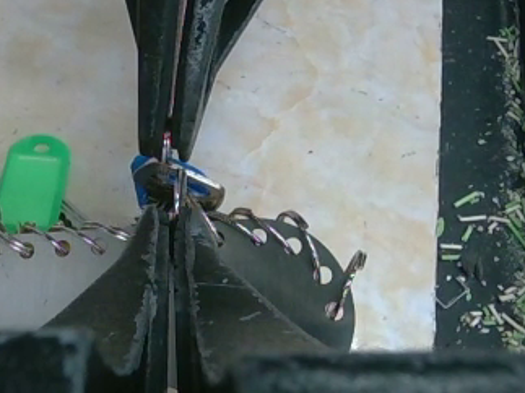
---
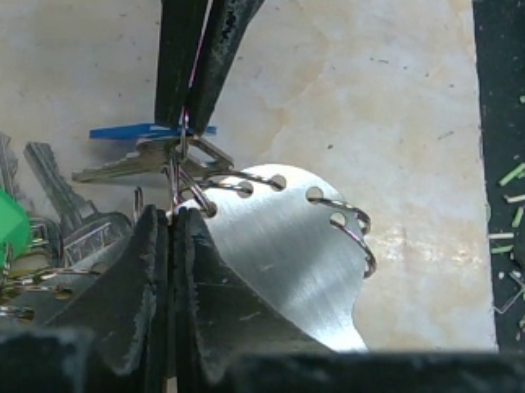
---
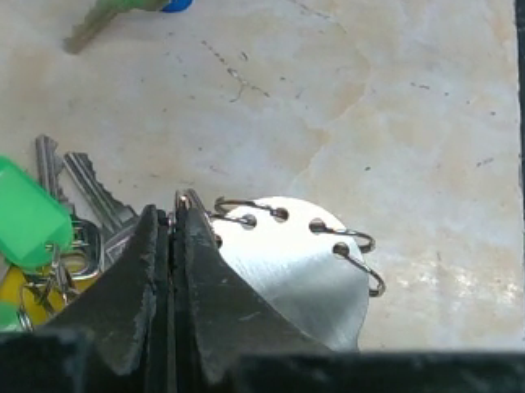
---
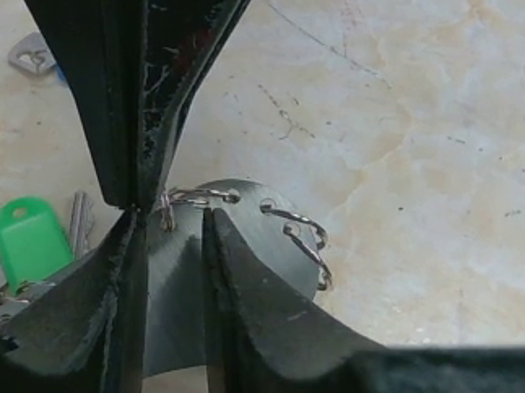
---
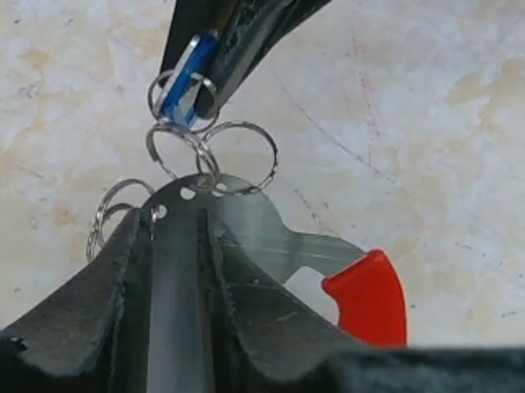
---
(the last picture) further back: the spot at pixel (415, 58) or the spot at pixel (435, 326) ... The spot at pixel (415, 58)
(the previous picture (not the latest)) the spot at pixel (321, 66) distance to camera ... 260 mm
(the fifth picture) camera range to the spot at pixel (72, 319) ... 84 mm
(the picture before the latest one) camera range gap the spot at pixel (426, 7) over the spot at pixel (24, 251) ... 74 mm
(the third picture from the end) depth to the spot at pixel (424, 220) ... 202 mm
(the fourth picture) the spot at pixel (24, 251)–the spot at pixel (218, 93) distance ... 97 mm
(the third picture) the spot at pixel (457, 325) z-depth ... 190 mm
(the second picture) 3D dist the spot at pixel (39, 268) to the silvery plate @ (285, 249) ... 71 mm
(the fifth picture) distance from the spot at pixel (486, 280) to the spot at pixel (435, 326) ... 32 mm
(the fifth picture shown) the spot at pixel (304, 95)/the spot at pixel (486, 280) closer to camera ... The spot at pixel (486, 280)
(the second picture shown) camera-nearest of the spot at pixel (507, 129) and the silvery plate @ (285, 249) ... The silvery plate @ (285, 249)
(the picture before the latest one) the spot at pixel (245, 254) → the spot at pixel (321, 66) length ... 159 mm
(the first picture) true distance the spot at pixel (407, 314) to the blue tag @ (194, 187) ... 93 mm
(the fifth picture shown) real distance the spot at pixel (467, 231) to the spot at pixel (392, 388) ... 273 mm
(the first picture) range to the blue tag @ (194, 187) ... 156 mm
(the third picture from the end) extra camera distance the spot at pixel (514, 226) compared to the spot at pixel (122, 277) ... 103 mm
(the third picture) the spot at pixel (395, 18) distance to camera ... 233 mm
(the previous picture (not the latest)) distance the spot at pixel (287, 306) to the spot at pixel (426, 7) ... 221 mm
